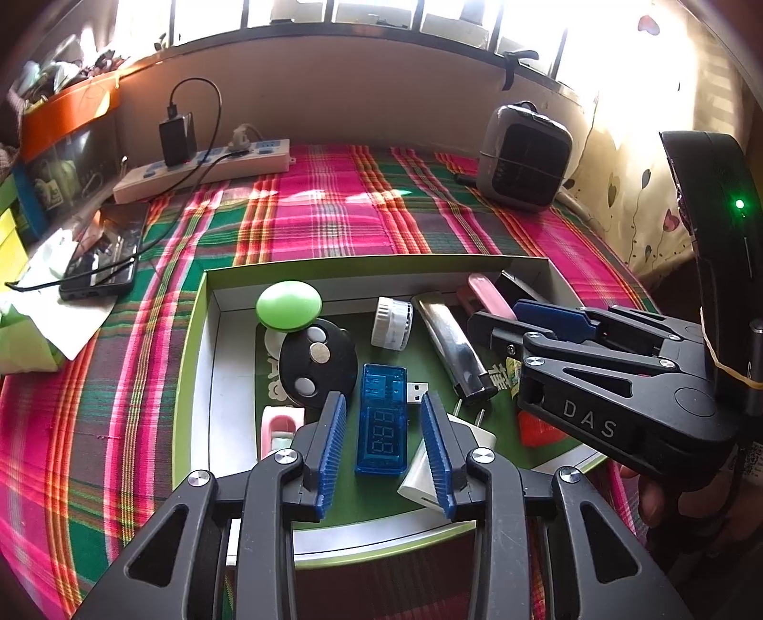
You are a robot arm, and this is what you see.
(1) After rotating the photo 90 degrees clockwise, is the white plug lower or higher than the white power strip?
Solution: lower
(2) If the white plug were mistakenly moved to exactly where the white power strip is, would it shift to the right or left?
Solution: left
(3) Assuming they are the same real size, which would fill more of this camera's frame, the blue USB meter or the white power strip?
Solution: the blue USB meter
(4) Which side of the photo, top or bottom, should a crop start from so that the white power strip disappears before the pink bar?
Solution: top
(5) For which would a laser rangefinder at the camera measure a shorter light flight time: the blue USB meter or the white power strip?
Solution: the blue USB meter
